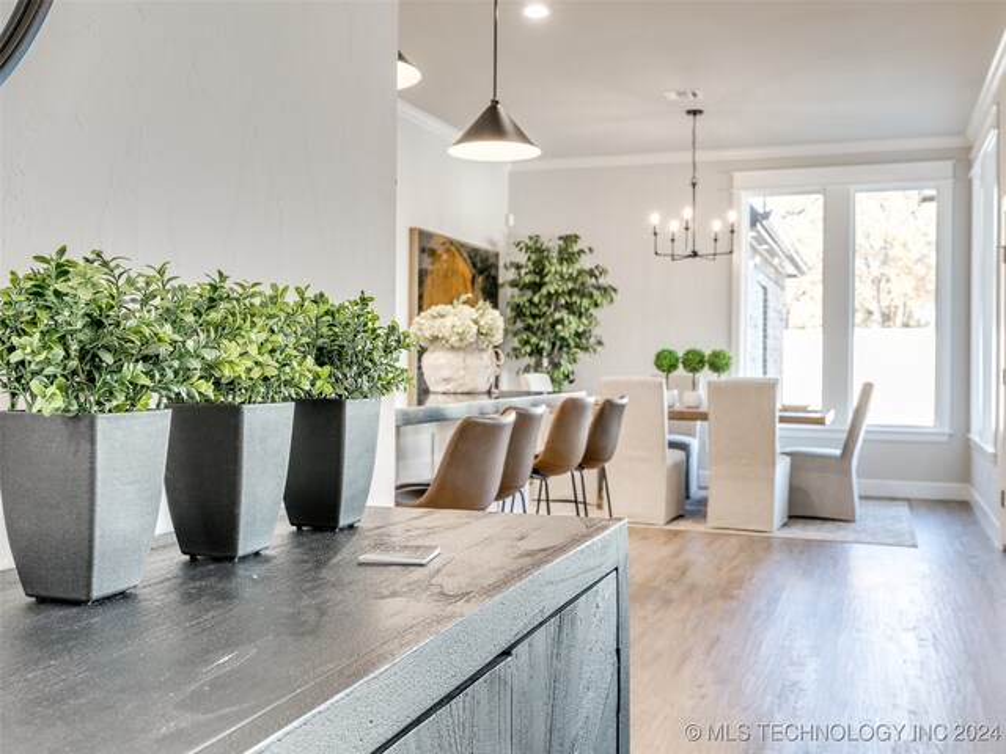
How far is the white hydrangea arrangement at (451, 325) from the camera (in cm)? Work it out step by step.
Opposite edges: (409, 325), (504, 325)
True size ≈ 37.9 cm
Size in the image = 504 − 409 = 95 px
Focal length ≈ 1000 px
Distance from the camera = focal length × true size ÷ size in the image = 1000 × 37.9 ÷ 95 = 398.9 cm
